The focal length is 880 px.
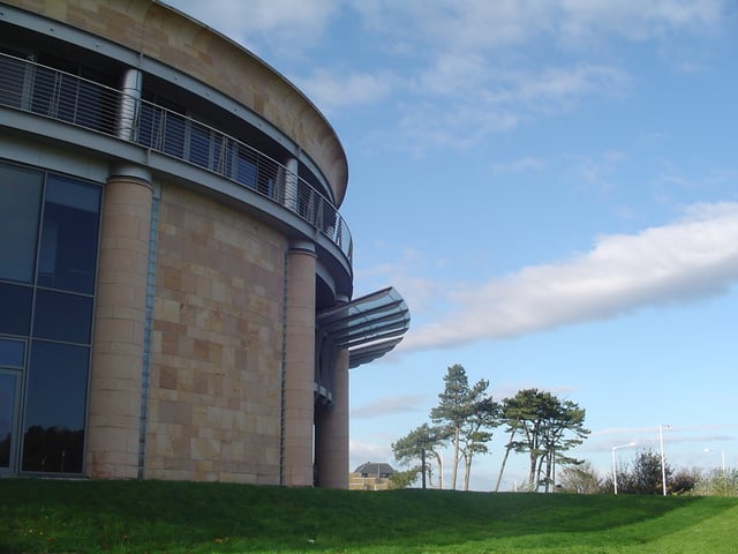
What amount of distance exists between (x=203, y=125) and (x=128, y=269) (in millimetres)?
4860

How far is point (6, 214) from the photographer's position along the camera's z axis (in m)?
20.3

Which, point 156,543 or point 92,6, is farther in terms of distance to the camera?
point 92,6

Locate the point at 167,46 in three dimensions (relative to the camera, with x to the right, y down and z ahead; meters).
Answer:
(-5.48, -6.27, 24.09)

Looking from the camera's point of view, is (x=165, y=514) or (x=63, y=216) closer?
(x=165, y=514)

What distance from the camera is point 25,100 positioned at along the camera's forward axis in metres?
21.5

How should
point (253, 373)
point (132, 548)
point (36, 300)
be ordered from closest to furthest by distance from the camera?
point (132, 548), point (36, 300), point (253, 373)

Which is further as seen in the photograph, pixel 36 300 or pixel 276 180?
pixel 276 180

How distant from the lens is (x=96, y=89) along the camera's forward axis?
22.9 metres

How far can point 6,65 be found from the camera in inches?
854

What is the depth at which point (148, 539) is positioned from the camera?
51.8ft

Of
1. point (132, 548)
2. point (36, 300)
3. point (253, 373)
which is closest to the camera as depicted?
point (132, 548)

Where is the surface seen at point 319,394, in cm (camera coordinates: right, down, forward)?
(-183, 437, 3300)

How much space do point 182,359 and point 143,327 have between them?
5.31 ft

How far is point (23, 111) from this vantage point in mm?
20344

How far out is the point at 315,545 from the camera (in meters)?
17.1

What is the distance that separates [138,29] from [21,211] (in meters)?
6.15

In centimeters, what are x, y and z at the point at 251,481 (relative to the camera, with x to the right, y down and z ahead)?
(-326, 569, 2459)

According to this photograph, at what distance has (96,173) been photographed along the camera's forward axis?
72.4ft

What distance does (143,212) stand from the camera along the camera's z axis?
22.3 meters

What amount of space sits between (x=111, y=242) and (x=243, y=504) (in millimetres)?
7224

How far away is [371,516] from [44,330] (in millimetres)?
8930

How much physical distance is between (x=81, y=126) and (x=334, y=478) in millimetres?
20663
